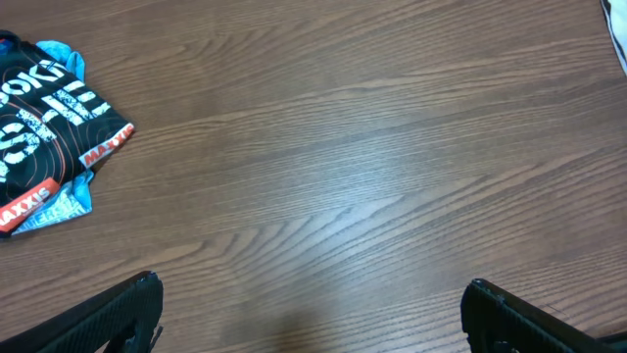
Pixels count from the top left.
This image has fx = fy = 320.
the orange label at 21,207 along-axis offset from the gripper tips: 8.6 in
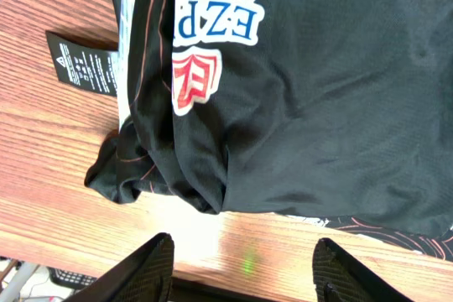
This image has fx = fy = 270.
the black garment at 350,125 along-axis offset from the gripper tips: 2.7 in
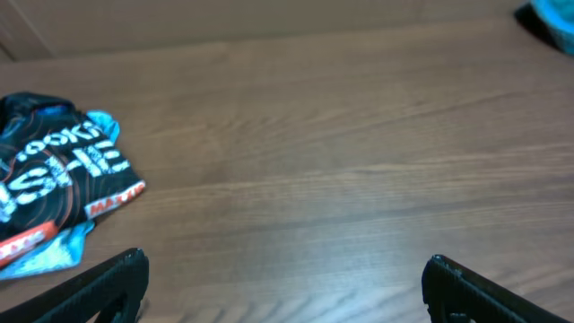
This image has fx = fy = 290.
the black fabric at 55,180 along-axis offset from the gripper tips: 8.8 in
